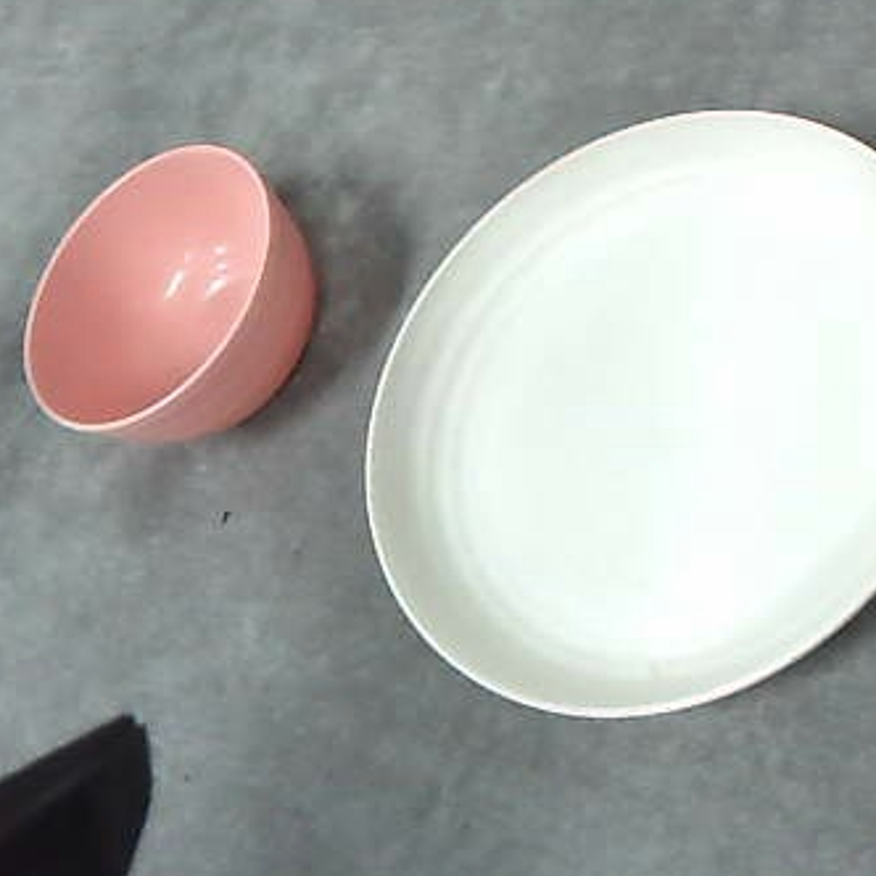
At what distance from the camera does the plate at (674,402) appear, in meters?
~0.378 meters

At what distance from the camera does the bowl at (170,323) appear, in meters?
~0.500 meters

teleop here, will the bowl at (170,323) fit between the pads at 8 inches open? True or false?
true

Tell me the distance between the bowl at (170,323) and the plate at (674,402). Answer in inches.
~9.4 inches

